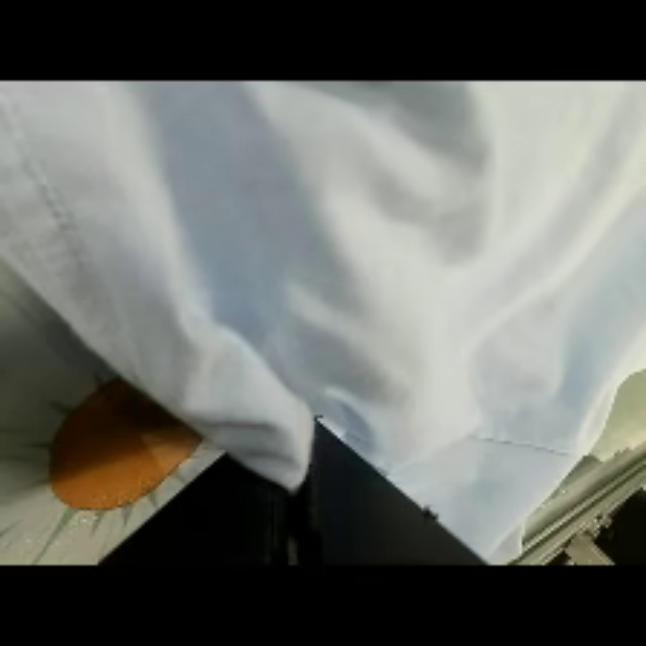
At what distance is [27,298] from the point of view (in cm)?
11.4

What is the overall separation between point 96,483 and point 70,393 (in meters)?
0.025

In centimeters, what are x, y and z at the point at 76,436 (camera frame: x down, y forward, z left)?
(2.0, 13.4, 4.4)

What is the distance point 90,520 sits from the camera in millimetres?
150

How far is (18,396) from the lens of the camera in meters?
0.121

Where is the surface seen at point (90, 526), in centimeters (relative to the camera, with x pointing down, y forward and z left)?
(4.2, 15.1, 4.6)

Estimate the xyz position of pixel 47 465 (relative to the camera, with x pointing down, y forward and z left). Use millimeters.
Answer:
(26, 134, 49)

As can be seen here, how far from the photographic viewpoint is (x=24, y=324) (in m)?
0.115

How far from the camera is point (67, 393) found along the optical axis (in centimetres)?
12.8

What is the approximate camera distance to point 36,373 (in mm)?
121

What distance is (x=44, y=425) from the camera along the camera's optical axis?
12.8 cm

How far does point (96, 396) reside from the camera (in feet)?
0.435

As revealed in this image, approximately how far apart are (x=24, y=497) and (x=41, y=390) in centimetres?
2.5

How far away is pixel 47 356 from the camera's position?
12.1cm
